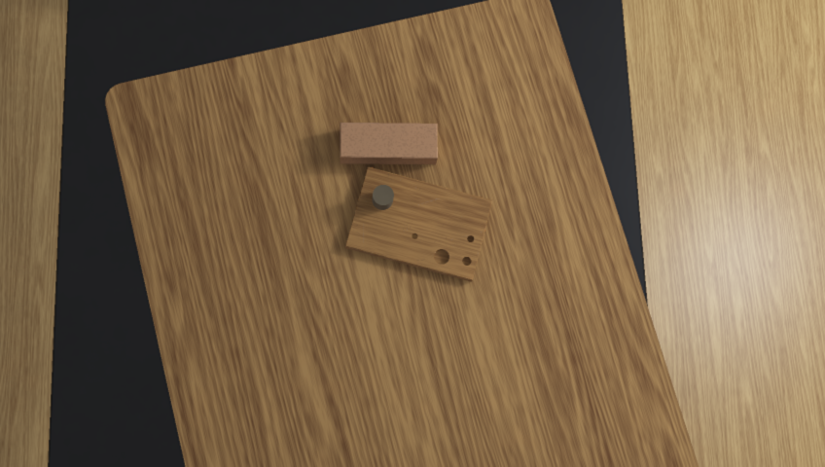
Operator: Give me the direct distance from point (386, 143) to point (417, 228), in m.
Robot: 0.08
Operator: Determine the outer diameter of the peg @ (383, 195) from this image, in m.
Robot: 0.02
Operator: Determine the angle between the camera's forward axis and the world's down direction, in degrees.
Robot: 13
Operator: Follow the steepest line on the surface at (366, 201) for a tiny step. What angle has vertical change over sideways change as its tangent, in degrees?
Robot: 0
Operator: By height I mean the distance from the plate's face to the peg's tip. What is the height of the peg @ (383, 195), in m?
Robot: 0.02
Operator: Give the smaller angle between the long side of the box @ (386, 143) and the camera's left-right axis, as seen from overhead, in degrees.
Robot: 1
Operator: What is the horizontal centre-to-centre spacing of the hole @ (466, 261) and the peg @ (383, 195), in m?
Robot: 0.10
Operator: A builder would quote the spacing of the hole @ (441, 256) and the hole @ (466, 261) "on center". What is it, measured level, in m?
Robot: 0.02
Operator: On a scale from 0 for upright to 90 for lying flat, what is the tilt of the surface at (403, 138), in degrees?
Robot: 90
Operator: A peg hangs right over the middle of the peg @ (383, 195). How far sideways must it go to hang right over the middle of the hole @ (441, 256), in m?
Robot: 0.08
